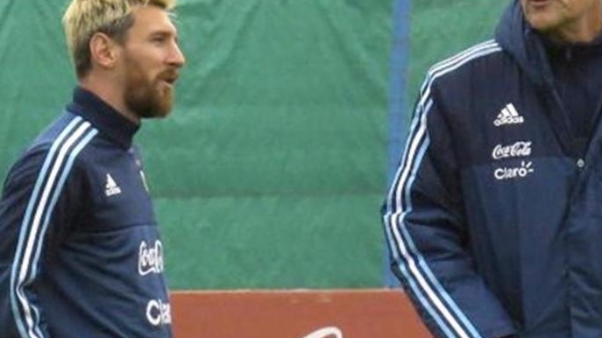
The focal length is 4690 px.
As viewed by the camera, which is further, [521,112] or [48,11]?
[48,11]

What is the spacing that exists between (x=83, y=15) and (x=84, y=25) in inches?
2.0

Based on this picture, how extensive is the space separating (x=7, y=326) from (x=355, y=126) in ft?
55.0

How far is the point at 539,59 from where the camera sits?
987cm

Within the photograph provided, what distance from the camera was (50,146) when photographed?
12397 mm

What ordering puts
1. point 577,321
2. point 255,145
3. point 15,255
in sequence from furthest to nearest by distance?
1. point 255,145
2. point 15,255
3. point 577,321

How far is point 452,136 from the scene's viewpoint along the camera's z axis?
1001 centimetres

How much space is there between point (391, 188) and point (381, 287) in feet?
58.3

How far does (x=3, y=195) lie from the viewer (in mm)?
12359

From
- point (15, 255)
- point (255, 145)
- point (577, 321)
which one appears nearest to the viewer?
point (577, 321)

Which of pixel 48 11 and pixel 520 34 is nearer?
pixel 520 34

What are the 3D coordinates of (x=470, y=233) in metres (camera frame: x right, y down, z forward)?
(0.36, 0.14, 10.02)

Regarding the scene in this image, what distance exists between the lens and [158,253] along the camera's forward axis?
12.8 metres

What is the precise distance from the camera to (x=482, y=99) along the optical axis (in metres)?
9.96

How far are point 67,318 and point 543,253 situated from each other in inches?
114

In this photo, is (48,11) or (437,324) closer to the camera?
(437,324)

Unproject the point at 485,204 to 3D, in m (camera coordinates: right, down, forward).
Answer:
(0.39, 0.07, 9.86)

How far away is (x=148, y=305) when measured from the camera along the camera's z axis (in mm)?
12527

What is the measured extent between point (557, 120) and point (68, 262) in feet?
9.27

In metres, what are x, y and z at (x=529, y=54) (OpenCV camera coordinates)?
(0.48, -0.24, 9.89)

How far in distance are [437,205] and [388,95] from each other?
731 inches

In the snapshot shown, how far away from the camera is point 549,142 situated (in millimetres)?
9793

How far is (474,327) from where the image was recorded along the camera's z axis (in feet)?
31.9
